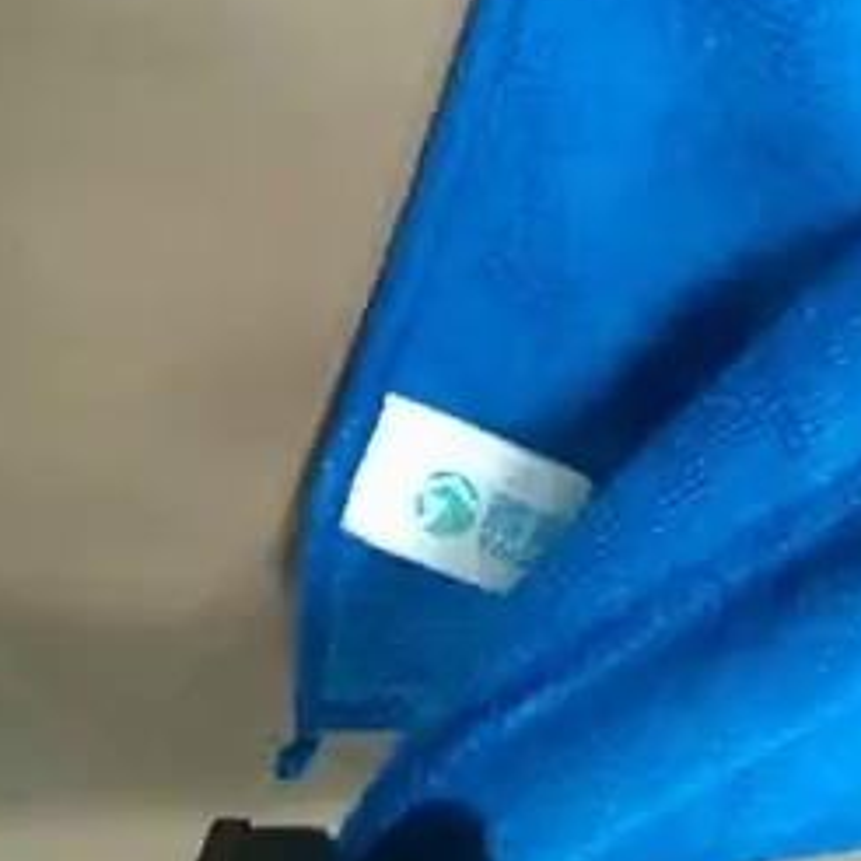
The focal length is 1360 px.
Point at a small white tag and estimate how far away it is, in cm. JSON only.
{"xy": [449, 498], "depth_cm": 20.0}
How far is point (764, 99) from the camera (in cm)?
18.9
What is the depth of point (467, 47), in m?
0.173
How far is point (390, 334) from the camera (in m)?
0.187
